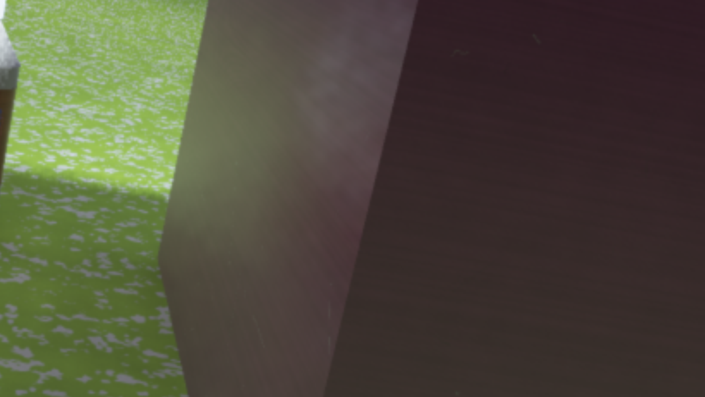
Prompt: What distance is pixel (x=592, y=83) from the camera at, in cm? Round it.
Response: About 29 cm

Prompt: Depth to pixel (x=434, y=234), please. Report lengths in cm. Round it.
Response: About 29 cm

Prompt: Is it pixel (x=539, y=100) or pixel (x=167, y=317) that's farther from the camera?
Response: Pixel (x=167, y=317)

Prompt: distance from camera to pixel (x=346, y=375), in cm? Round it.
Response: About 30 cm

Prompt: Now find how far pixel (x=592, y=83) is from pixel (x=434, y=234). Report lengths in cm. Round it.
Response: About 5 cm

Prompt: Estimate the real-world distance between pixel (x=657, y=349) and pixel (x=346, y=375). Report lengths in cm. Round it.
Response: About 8 cm

Prompt: Need depth of pixel (x=310, y=193) from the camera. Report lengths in cm. Round it.
Response: About 35 cm

